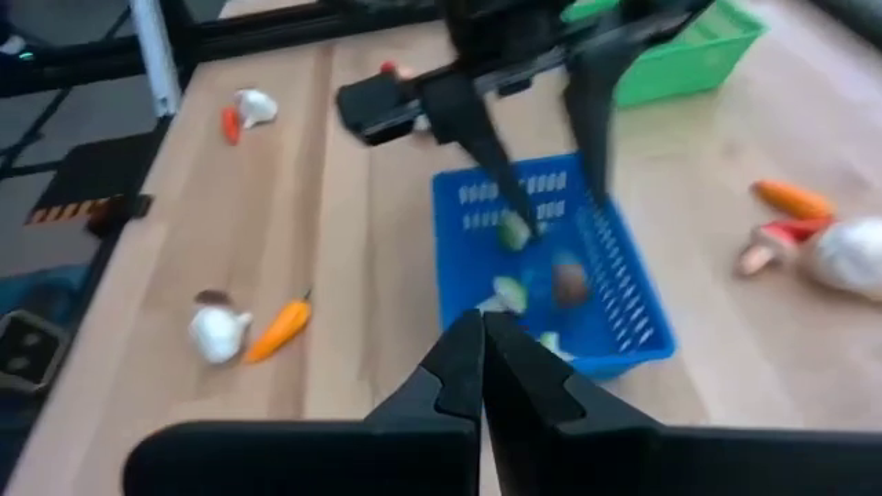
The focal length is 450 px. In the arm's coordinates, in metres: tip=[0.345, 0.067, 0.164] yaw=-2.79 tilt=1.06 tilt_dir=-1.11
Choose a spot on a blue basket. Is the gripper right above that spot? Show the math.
Blue basket: at (616, 336)
Spot straight below the gripper: (523, 487)
Offset right in the picture ≈ 0.065 m
Offset up in the picture ≈ 0.079 m
Picture right, in the arm's axes = (cos(yaw), sin(yaw)) = (cos(-2.79), sin(-2.79)) = (-0.939, -0.344)
Picture up, in the arm's axes = (-sin(yaw), cos(yaw)) = (0.344, -0.939)
Move = offset right × picture right + offset up × picture up = 0.065 × (-0.939, -0.344) + 0.079 × (0.344, -0.939) = (-0.034, -0.097) m
New position = tip + move = (0.345, 0.067) + (-0.034, -0.097) = (0.311, -0.030) m
Distance to move = √((-0.034)² + (-0.097)²) = 0.103 m
Lined up (within 0.02 m)? 0.103 ≥ 0.02, so no
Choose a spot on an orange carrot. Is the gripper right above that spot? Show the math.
Orange carrot: at (794, 200)
Spot straight below the gripper: (523, 487)
Offset right in the picture ≈ 0.212 m
Offset up in the picture ≈ 0.176 m
Picture right, in the arm's axes = (cos(yaw), sin(yaw)) = (cos(-2.79), sin(-2.79)) = (-0.939, -0.344)
Picture up, in the arm's axes = (-sin(yaw), cos(yaw)) = (0.344, -0.939)
Move = offset right × picture right + offset up × picture up = 0.212 × (-0.939, -0.344) + 0.176 × (0.344, -0.939) = (-0.139, -0.238) m
New position = tip + move = (0.345, 0.067) + (-0.139, -0.238) = (0.206, -0.171) m
Distance to move = √((-0.139)² + (-0.238)²) = 0.276 m
Lined up (within 0.02 m)? 0.276 ≥ 0.02, so no
